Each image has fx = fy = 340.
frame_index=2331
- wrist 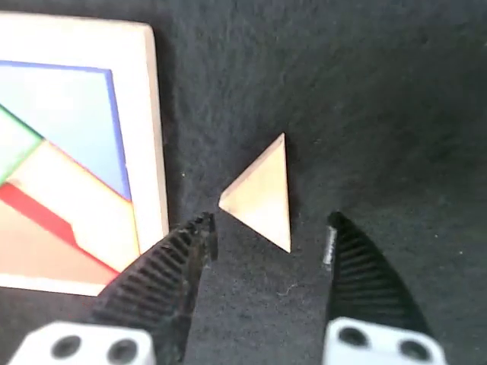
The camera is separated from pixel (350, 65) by 4 inches.
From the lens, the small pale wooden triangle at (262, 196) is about 5 inches away.
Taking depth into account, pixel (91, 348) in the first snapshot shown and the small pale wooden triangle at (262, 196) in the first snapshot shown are 3 inches apart.
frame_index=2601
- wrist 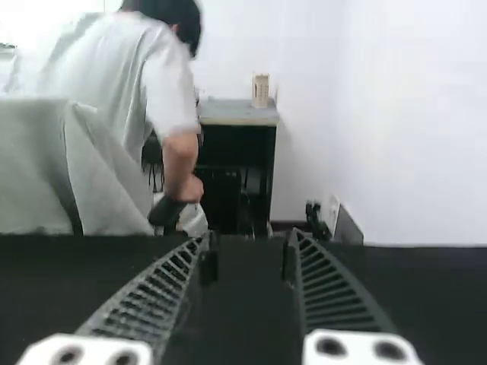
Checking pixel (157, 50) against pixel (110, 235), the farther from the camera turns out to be pixel (157, 50).
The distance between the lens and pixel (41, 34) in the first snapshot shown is 4 inches.
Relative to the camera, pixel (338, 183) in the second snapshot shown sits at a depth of 75 inches.
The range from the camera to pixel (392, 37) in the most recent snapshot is 50 inches.
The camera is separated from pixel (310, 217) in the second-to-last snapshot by 5 inches.
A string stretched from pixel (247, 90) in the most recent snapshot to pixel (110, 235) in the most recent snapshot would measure 71 inches.
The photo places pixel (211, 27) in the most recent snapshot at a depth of 84 inches.
